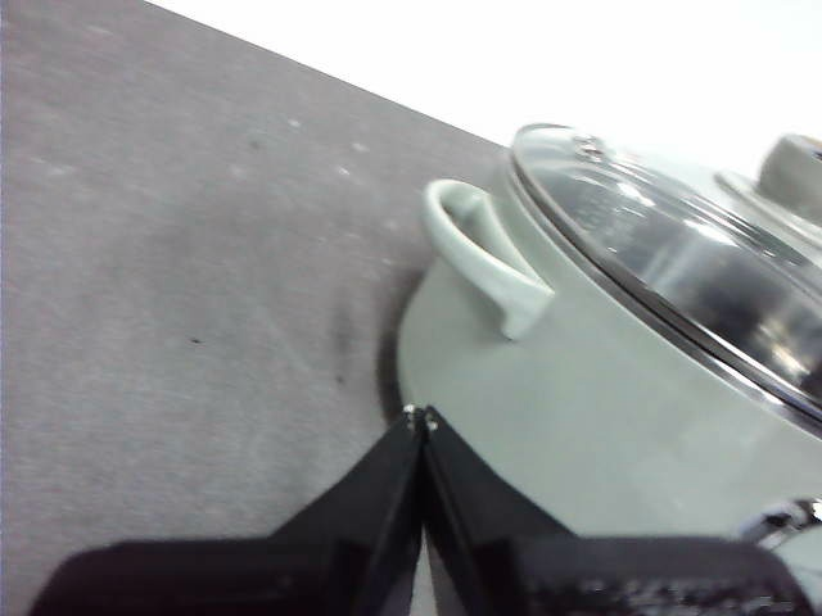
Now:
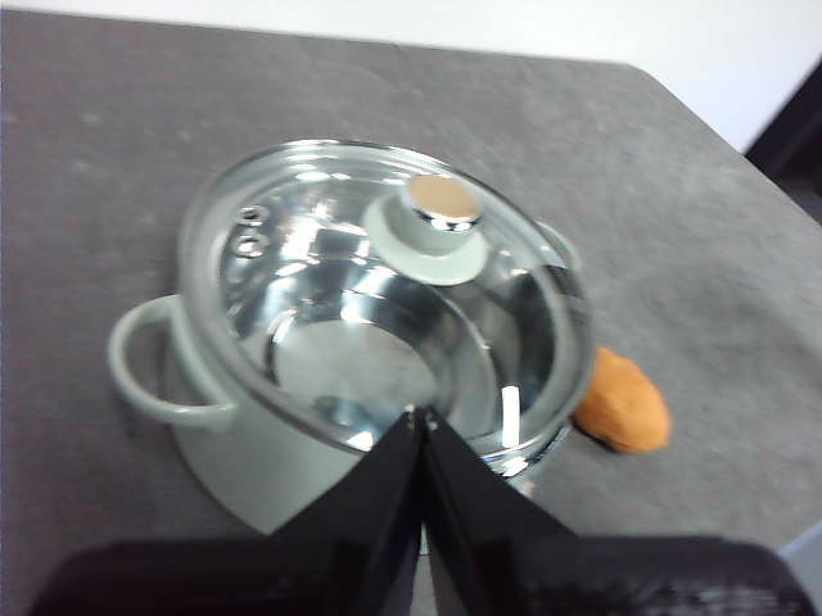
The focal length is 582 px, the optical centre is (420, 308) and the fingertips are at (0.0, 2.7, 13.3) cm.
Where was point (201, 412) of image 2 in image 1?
[519, 279]
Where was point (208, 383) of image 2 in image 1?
[522, 265]
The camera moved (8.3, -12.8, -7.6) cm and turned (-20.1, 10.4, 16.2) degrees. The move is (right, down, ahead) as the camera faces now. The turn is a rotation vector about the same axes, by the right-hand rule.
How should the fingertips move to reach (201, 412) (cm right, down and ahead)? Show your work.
In image 1: (519, 279)
Lens distortion: small
Corrected for the turn = (519, 279) rotated by (20.1, -10.4, -16.2) degrees = (373, 52)
Disparity in y = 52 - 412 = -360 px
Pixels from centre = 52 - 308 = -256 px
Depth = (focal length * move down - pixels from centre * move ahead) / disparity = (582 * (-12.8) - (-256) * (-7.6)) / (-360) = (-7449.6 - 1945.6) / (-360) = -9395.2 / (-360) = 26.1 cm
Right of the camera = (x - centre x) * depth / focal length = (201 - 420) * 26.1 / 582 = -9.8 cm
Down from the camera = (y - centre y) * depth / focal length = (412 - 308) * 26.1 / 582 = 4.7 cm
Offset = (right, down, depth) - fingertips = (-9.8, 4.7, 26.1) - (0.0, 2.7, 13.3) = (-9.8, 2.0, 12.8) cm
Between the fingers? no
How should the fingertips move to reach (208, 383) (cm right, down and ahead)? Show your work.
In image 1: (522, 265)
Lens distortion: small
Corrected for the turn = (522, 265) rotated by (20.1, -10.4, -16.2) degrees = (372, 35)
Disparity in y = 35 - 383 = -348 px
Pixels from centre = 35 - 308 = -273 px
Depth = (focal length * move down - pixels from centre * move ahead) / disparity = (582 * (-12.8) - (-273) * (-7.6)) / (-348) = (-7449.6 - 2074.8) / (-348) = -9524.4 / (-348) = 27.4 cm
Right of the camera = (x - centre x) * depth / focal length = (208 - 420) * 27.4 / 582 = -10.0 cm
Down from the camera = (y - centre y) * depth / focal length = (383 - 308) * 27.4 / 582 = 3.5 cm
Offset = (right, down, depth) - fingertips = (-10.0, 3.5, 27.4) - (0.0, 2.7, 13.3) = (-10.0, 0.8, 14.1) cm
Between the fingers? no
